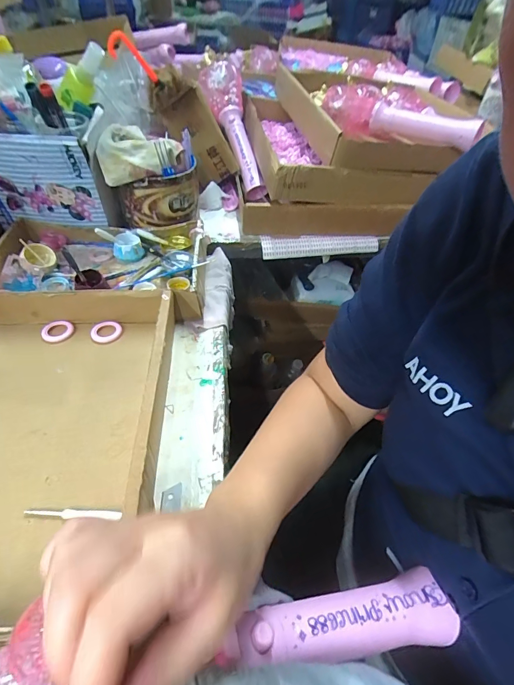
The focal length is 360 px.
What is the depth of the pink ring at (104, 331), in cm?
46.6
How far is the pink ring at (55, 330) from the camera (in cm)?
46.3
